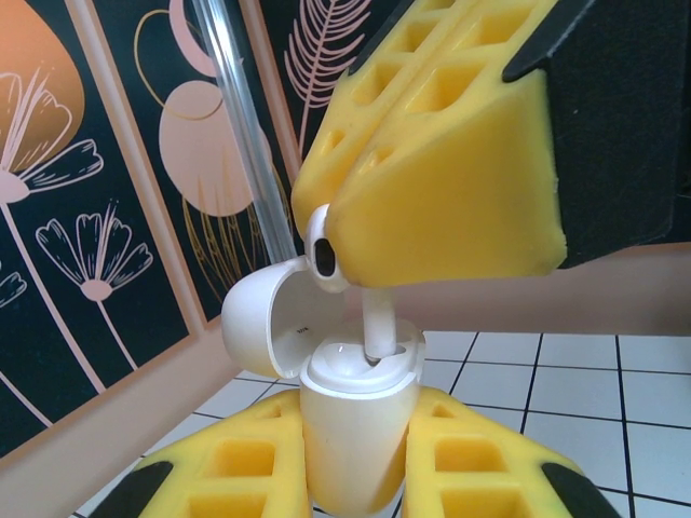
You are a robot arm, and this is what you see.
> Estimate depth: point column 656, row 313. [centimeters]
About 64.3 centimeters.
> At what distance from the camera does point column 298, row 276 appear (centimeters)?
Around 8.8 centimeters.
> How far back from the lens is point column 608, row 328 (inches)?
Point column 608, row 328 sits about 26.9 inches away.
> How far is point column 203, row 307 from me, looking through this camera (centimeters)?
About 75.6 centimeters from the camera.
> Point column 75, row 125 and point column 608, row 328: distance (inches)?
About 33.8 inches, straight-line.
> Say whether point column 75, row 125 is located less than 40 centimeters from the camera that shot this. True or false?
False
